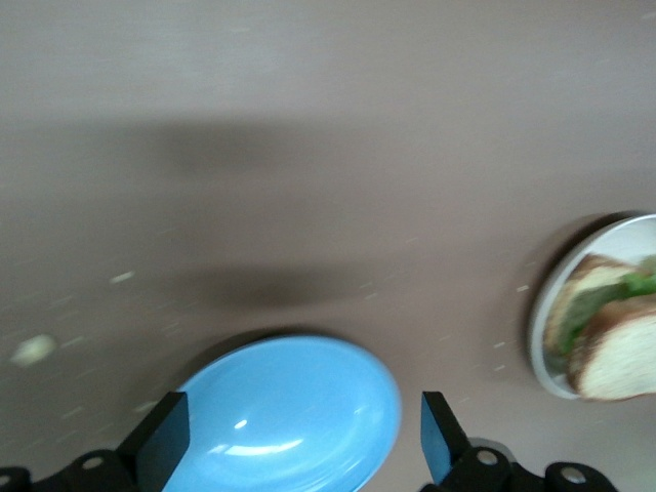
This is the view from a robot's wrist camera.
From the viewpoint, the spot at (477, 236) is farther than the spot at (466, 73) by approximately five centimetres.
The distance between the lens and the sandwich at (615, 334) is thirty-three centimetres.
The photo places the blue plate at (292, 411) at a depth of thirty-three centimetres.
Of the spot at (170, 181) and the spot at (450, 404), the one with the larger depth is the spot at (450, 404).
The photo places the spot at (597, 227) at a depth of thirty-seven centimetres.
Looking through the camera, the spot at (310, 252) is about thirty centimetres away.
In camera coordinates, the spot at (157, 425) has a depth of twelve centimetres.
